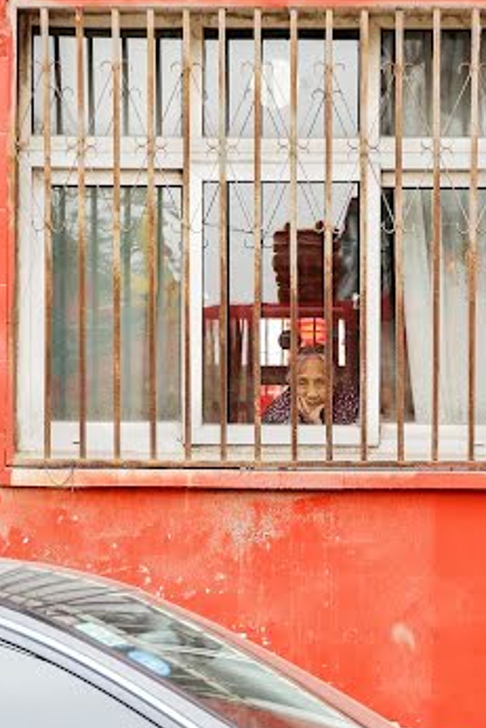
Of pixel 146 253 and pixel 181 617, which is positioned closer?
pixel 181 617

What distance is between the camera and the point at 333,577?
6408 mm

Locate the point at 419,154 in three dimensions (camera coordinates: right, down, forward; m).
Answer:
(0.67, -0.79, 6.50)

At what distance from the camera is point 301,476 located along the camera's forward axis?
6386 millimetres

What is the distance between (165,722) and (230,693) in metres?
0.31

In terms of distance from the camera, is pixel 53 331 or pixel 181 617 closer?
pixel 181 617

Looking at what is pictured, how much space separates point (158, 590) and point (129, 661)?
10.8ft

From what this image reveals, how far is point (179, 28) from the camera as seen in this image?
6.52 m

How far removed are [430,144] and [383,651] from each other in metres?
1.89

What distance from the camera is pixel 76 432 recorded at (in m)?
6.65

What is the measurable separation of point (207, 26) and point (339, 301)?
1.16m

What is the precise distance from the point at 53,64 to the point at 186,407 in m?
1.38

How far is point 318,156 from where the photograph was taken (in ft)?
21.3

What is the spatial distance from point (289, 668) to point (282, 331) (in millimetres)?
2754

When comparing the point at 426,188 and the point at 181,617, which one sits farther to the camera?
the point at 426,188

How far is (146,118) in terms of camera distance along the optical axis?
6.52 metres

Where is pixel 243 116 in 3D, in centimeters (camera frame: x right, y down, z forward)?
(0, -93, 653)

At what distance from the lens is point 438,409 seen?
6.45 metres

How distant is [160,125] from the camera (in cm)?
655

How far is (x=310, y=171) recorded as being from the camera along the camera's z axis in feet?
21.3

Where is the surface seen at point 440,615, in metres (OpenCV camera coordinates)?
(0.72, 0.92, 6.39)
